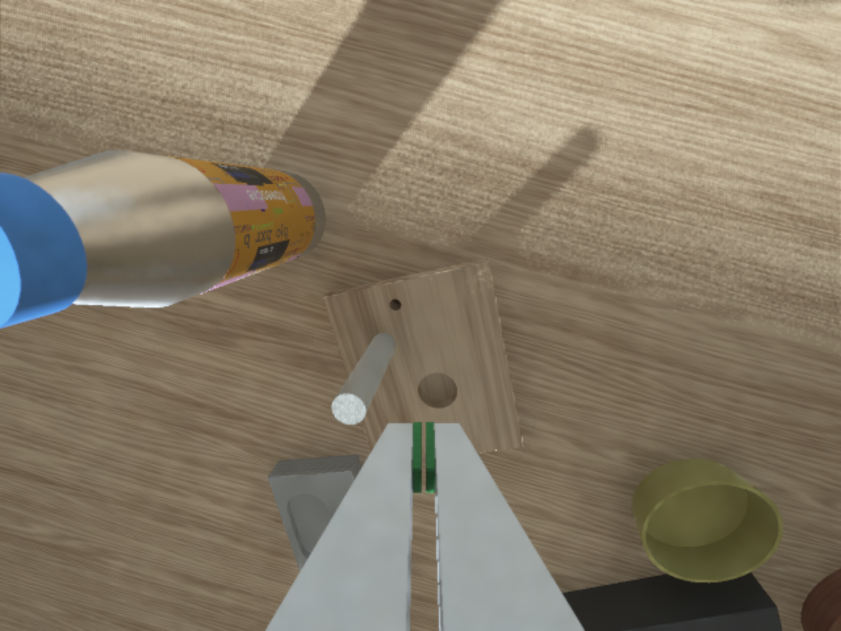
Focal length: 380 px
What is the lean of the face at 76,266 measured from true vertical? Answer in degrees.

0

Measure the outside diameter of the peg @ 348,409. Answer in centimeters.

1.3

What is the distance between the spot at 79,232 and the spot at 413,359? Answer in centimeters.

14.8

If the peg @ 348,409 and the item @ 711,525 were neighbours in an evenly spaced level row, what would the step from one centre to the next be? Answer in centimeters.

20.2

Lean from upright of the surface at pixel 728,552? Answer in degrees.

9

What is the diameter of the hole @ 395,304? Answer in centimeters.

0.6

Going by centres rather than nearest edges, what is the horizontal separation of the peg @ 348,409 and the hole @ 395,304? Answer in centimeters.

2.3

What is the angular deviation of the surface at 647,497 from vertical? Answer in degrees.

9

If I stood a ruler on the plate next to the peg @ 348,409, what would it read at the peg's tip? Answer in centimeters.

6.5

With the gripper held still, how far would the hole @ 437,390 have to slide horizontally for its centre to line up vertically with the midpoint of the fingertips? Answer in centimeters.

3.8

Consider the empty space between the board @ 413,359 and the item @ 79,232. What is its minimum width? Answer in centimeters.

2.4

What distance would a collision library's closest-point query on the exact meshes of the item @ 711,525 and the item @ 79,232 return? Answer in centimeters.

22.6

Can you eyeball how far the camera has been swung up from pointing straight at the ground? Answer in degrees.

19

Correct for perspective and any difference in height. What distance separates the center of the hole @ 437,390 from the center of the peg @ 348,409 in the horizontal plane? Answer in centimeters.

3.9

